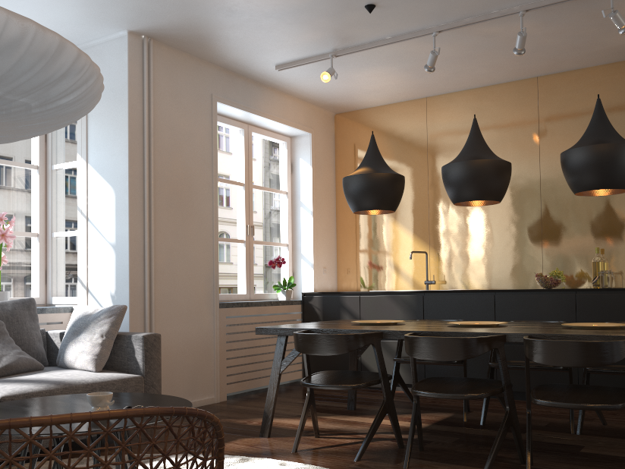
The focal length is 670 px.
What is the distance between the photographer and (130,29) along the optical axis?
16.0 ft

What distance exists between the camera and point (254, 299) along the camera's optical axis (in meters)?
6.29

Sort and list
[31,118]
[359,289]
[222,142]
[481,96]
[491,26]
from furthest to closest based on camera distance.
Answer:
1. [222,142]
2. [359,289]
3. [481,96]
4. [491,26]
5. [31,118]

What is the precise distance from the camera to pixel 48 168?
5.31 m

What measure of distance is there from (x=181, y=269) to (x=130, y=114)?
47.6 inches

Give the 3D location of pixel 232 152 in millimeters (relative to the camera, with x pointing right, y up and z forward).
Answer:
(-6221, 6314, 52444)

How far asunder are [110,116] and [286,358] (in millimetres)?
2252

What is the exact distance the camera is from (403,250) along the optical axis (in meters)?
6.71

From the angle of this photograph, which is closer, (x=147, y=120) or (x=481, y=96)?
(x=147, y=120)

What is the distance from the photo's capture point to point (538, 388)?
329 cm

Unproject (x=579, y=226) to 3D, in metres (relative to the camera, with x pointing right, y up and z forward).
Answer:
(2.31, 0.07, 5.81)

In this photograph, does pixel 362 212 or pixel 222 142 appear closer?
pixel 362 212

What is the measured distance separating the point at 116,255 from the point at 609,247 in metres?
4.01

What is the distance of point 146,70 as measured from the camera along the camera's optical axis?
16.3ft

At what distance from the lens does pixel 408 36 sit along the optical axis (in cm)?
503

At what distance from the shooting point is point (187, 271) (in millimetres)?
5242

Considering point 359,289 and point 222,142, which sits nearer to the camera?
point 359,289

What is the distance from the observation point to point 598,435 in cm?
401

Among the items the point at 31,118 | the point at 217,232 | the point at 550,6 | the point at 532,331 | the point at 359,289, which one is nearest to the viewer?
the point at 31,118

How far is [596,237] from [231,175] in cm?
4738

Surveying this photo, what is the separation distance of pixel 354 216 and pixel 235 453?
3.74 metres

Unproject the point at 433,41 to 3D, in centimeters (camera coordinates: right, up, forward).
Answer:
(88, 141, 497)

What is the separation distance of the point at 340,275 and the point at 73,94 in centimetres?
512
